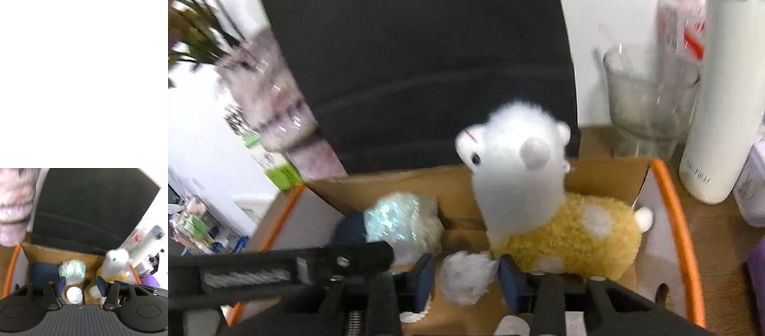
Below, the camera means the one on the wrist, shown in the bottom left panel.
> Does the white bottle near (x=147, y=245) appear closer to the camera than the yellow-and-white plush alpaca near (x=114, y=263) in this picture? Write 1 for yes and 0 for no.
0
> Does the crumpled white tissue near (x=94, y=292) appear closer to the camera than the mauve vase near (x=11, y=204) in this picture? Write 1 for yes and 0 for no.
0
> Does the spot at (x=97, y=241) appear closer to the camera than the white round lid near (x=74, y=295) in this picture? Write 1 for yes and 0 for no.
0
